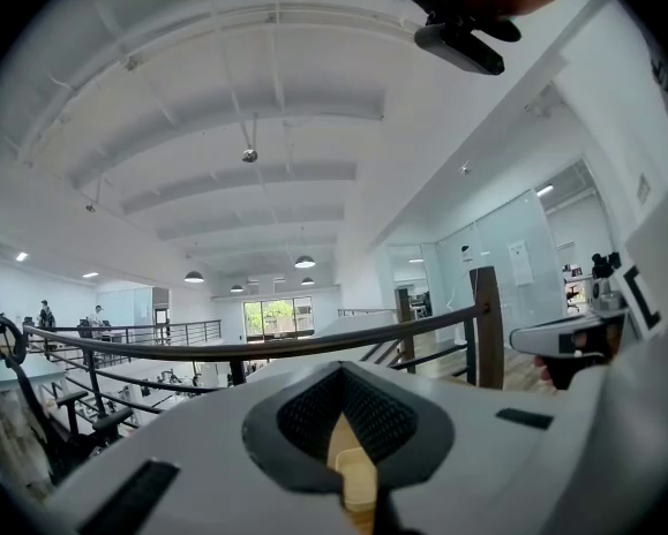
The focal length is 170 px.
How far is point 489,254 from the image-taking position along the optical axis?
9.041ft

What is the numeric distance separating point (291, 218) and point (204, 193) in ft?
7.89

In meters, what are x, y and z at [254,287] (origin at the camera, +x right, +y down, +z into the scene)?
(-2.974, 0.736, 6.183)

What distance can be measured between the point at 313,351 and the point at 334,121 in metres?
2.97

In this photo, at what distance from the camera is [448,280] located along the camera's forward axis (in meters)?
3.93

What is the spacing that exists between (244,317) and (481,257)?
726.5 centimetres

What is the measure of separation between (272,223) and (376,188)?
3.31 m

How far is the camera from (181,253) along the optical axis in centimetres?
495.4

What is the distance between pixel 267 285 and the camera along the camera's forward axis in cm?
624.2

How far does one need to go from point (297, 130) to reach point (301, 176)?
1.10 m

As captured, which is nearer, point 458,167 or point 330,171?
point 458,167

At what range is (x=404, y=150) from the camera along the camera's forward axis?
183.6cm

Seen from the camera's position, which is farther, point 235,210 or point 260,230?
point 260,230

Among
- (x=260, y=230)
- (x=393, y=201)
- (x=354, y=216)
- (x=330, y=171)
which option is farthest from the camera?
(x=260, y=230)

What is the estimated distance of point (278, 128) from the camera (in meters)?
2.47

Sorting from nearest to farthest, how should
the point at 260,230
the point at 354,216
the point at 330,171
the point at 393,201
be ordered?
the point at 393,201 < the point at 330,171 < the point at 354,216 < the point at 260,230

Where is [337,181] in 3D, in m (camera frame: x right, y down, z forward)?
(0.074, -2.081, 3.993)

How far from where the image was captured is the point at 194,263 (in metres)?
5.67

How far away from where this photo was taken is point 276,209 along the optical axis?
470.0 cm

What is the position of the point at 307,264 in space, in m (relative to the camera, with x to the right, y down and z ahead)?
(-0.746, -0.082, 4.864)

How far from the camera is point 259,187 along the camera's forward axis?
3764 mm

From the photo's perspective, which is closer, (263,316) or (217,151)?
(217,151)

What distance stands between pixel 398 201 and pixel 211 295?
7001mm
